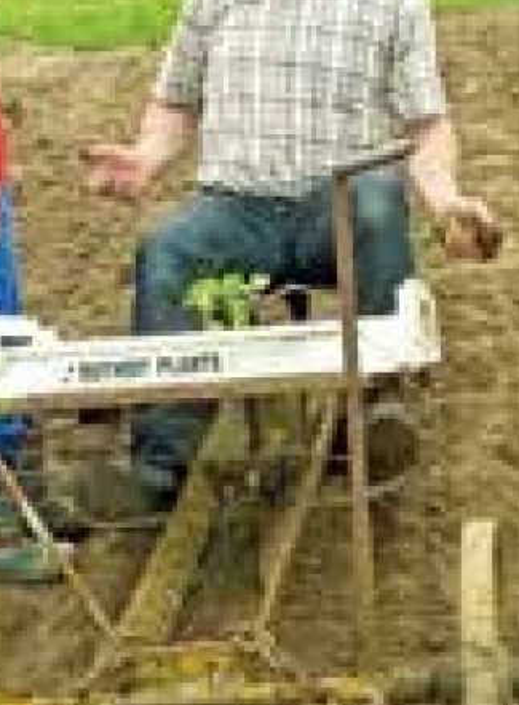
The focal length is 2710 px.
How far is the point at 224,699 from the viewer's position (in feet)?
13.5

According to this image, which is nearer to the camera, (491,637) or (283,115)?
(491,637)

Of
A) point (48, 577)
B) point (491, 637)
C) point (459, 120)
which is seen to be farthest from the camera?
point (459, 120)

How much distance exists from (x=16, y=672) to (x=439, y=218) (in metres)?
1.12

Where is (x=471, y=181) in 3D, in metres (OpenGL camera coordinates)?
(0.68, 0.55, -8.63)

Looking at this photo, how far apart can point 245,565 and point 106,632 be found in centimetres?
97

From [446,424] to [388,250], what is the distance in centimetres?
96

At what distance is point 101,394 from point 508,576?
1217 millimetres

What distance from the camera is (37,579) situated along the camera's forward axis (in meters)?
5.31

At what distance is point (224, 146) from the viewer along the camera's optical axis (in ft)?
18.2

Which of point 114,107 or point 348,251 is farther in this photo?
point 114,107

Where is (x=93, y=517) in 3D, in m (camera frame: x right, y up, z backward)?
(-0.32, -0.32, -5.29)

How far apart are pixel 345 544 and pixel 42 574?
62cm

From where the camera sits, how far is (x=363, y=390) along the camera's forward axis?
15.7 ft

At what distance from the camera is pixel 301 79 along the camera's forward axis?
5.46 m

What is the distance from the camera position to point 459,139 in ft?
30.2

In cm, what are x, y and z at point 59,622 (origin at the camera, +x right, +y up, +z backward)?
(-37, -50, -510)

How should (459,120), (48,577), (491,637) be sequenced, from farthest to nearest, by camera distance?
1. (459,120)
2. (48,577)
3. (491,637)

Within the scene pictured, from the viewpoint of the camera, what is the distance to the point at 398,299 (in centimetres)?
521

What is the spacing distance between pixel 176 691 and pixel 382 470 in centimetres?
123

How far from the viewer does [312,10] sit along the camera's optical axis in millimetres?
5494

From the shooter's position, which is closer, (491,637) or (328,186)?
(491,637)

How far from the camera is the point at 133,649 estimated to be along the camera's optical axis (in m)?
4.31
